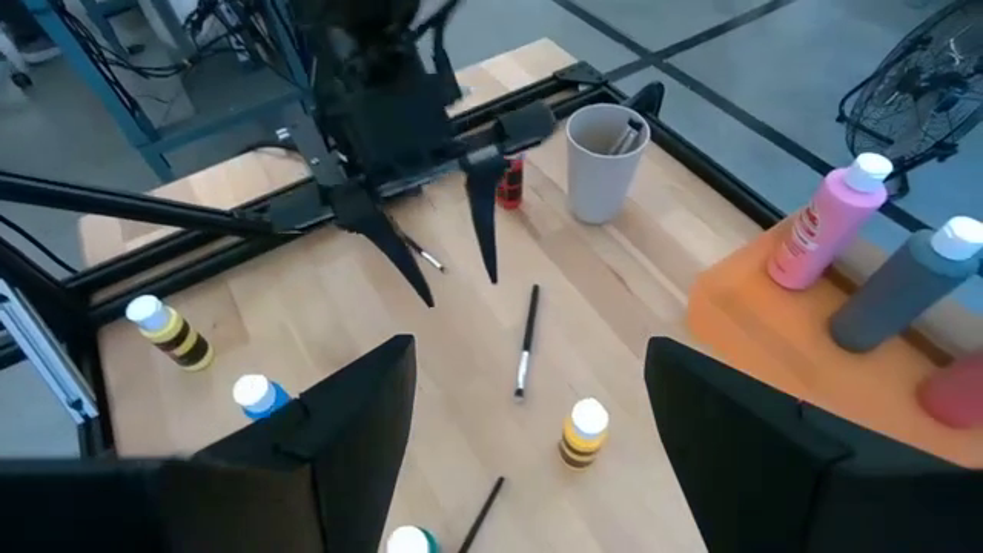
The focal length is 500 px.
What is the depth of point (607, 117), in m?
0.55
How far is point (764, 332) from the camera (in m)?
0.51
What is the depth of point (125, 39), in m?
2.29
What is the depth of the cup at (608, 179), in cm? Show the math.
Real size ≈ 13.0 cm
Edge pixels: (608, 105), (608, 220)
Size in pixels = 220 - 105 = 115 px
Depth = focal length · real size / size in pixels = 500 · 13.0 / 115 = 56.5 cm
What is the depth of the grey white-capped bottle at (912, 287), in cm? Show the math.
Real size ≈ 5.0 cm
Edge pixels: (889, 258), (927, 306)
Size in pixels = √((927 - 889)² + (306 - 258)²) = 61 px
Depth = focal length · real size / size in pixels = 500 · 5.0 / 61 = 41.0 cm
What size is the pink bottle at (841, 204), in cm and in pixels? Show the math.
Real size ≈ 16.0 cm
Edge pixels: (776, 281), (882, 156)
Size in pixels = √((882 - 776)² + (281 - 156)²) = 164 px
